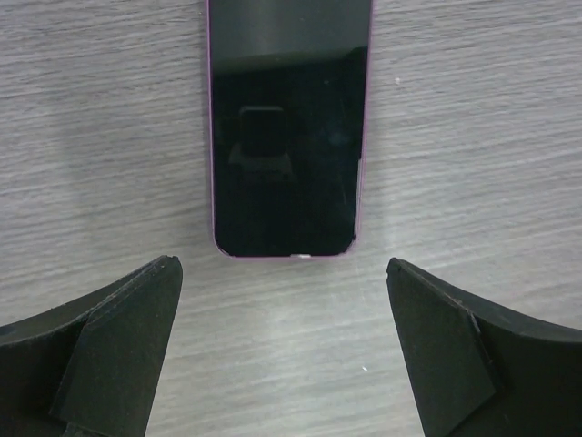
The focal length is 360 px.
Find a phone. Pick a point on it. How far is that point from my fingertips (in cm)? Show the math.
Where the fingertips would meet: at (283, 264), depth ~ 14.9 cm
Phone: at (287, 61), depth ~ 16.1 cm
Forward = object depth - fingertip depth = 16.1 - 14.9 = 1.2 cm
Right of the fingertips ~ 0.1 cm
Down from the fingertips ~ -9.0 cm
Total distance = sqrt(forward**2 + right**2 + down**2) = sqrt(1.2**2 + 0.1**2 + (-9.0)**2) = 9.1 cm
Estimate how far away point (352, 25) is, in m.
0.161
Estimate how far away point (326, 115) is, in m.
0.167
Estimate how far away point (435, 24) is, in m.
0.170
